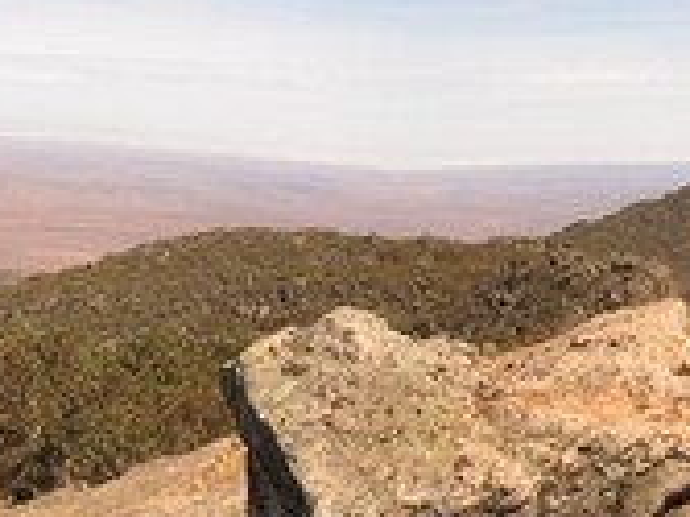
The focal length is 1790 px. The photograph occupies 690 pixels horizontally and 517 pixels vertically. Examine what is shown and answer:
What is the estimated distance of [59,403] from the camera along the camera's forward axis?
46327mm

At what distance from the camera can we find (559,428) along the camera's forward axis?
1108 cm

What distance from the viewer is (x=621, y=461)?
10967mm

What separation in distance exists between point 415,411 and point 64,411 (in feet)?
117

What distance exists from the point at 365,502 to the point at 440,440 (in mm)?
765

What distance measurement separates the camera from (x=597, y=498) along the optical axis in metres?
10.8

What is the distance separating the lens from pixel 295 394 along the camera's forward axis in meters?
11.5

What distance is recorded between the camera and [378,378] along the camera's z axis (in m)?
11.6

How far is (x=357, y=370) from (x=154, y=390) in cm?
3557

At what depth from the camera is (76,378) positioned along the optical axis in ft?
156

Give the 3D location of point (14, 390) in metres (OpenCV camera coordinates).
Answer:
(-8.67, 3.51, 48.15)

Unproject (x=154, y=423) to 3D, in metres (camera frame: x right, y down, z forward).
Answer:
(-4.47, 3.96, 43.24)

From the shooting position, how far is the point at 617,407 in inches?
462

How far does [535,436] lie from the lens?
36.1ft

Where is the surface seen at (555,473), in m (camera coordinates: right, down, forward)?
(1.28, 1.30, 10.75)
